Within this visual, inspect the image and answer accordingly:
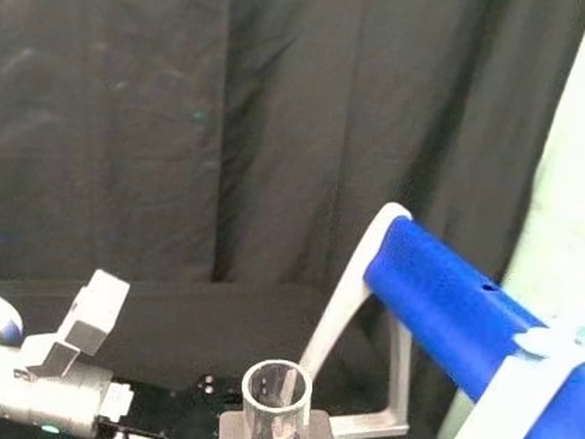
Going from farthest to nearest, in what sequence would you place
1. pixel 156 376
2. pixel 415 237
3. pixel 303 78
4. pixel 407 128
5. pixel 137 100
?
1. pixel 407 128
2. pixel 303 78
3. pixel 137 100
4. pixel 156 376
5. pixel 415 237

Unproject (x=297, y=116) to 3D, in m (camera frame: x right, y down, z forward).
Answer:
(0.005, -0.149, 0.821)

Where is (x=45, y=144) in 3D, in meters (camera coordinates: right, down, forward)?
(-0.346, -0.106, 0.750)

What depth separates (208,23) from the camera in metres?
0.735

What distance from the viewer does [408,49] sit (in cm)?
81.2

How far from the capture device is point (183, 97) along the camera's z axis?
765 millimetres

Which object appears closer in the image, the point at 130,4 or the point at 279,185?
the point at 130,4

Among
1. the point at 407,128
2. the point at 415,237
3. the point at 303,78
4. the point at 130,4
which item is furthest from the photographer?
the point at 407,128

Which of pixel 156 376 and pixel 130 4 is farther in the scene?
pixel 130 4

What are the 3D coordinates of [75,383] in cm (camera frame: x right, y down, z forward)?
(-17.1, 13.0, 41.5)

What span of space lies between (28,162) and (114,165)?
0.395 feet

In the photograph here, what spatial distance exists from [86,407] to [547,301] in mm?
723

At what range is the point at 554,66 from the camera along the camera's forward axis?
2.761 ft

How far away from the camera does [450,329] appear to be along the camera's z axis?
417mm

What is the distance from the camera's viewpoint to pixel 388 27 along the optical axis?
0.795 metres

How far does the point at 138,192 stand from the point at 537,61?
1.980 ft

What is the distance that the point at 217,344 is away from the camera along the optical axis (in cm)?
74.2

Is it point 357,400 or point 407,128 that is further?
point 407,128

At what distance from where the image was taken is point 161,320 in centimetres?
77.1

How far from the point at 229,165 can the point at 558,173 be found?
0.488m

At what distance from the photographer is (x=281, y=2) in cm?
75.8

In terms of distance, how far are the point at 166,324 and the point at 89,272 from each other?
178mm

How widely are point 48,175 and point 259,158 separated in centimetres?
30.9
